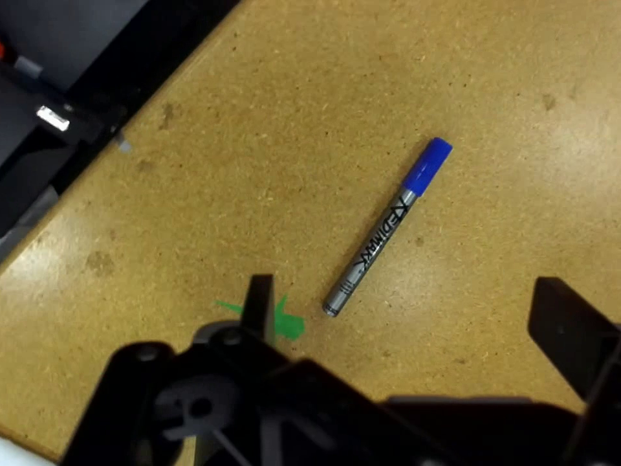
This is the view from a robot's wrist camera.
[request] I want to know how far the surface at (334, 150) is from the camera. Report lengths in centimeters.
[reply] 37.3 centimeters
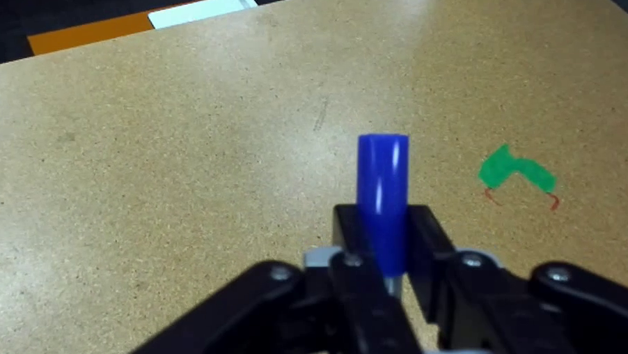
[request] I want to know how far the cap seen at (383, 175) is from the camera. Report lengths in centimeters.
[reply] 16.7 centimeters
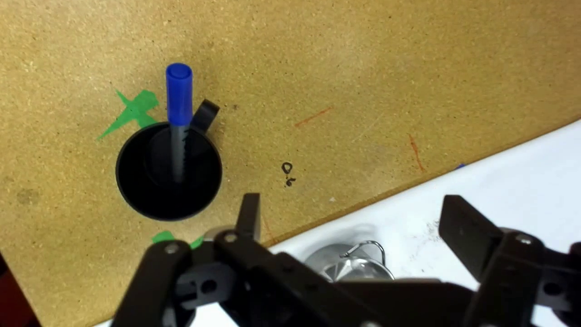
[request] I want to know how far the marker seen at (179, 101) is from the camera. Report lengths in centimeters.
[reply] 23.3 centimeters
